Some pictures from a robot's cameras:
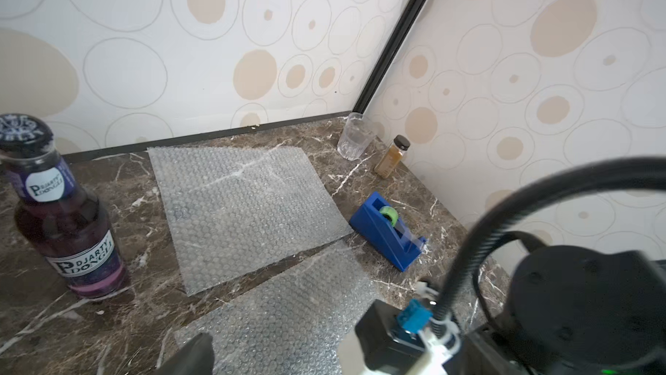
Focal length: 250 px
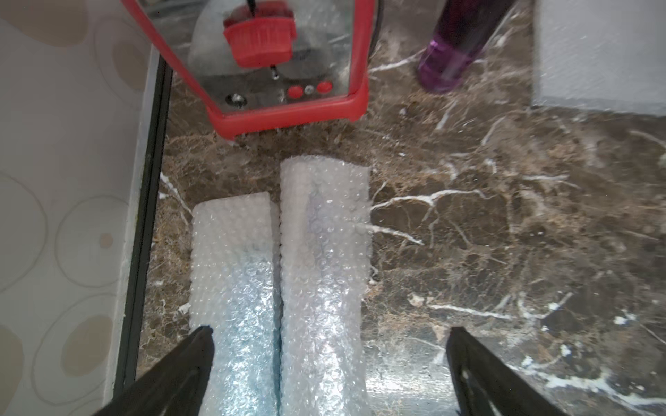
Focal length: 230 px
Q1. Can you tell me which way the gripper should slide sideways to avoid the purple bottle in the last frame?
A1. Left.

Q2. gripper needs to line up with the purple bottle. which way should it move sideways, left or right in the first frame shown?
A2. Left.

